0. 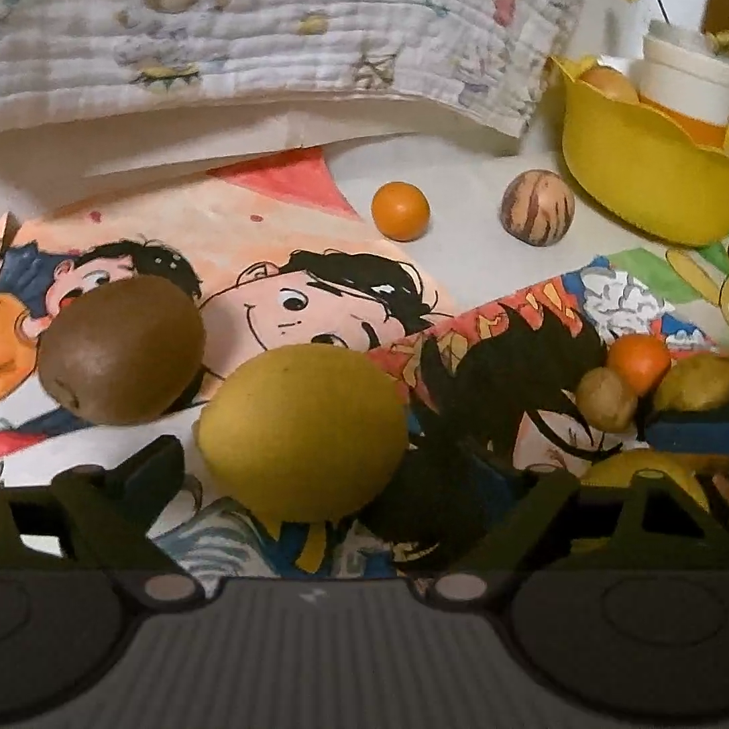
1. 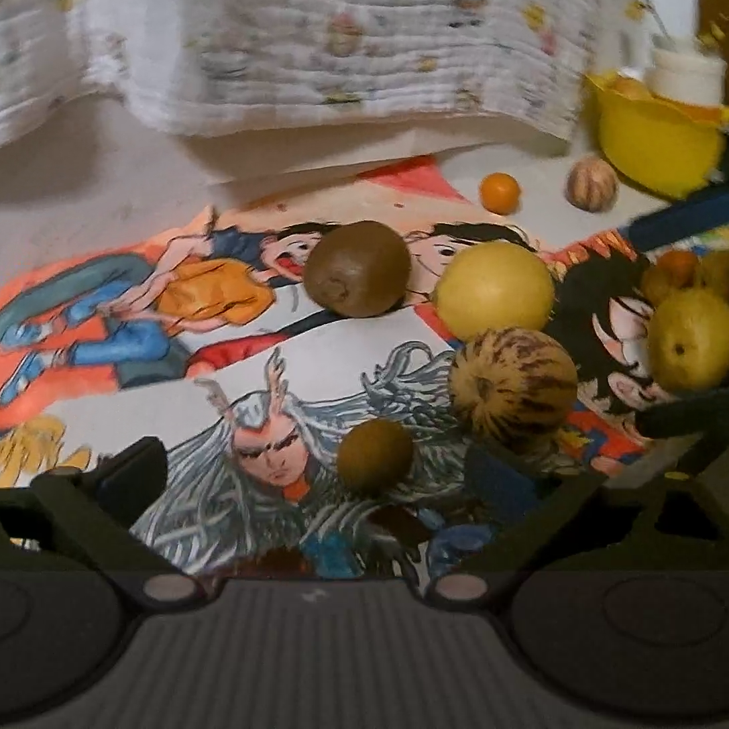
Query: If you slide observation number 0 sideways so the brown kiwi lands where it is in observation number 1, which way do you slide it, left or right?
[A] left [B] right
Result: [B] right
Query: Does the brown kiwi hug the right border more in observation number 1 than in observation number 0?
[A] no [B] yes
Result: [B] yes
